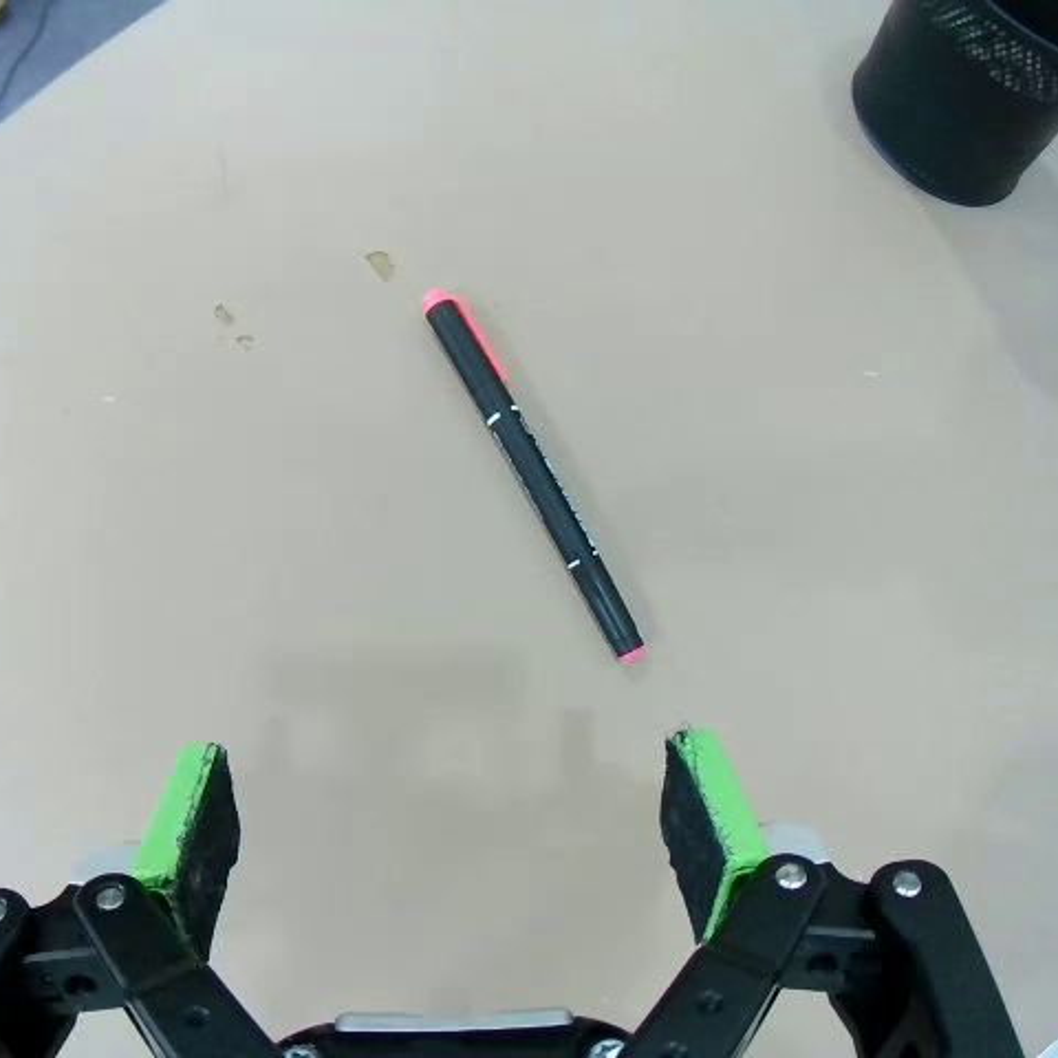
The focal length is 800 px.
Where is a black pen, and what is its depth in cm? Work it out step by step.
Position in the image: (536, 474)
Edge pixels: (434, 292), (638, 655)
Apparent size = √((638 - 434)² + (655 - 292)²) = 416 px
Real size ≈ 13.3 cm
Depth = focal length × real size / apparent size = 800 × 13.3 / 416 = 25.6 cm
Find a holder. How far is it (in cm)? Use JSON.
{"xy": [995, 87], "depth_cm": 17.0}
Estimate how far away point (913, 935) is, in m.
0.08
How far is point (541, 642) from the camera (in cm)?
24.5
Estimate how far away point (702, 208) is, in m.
0.25
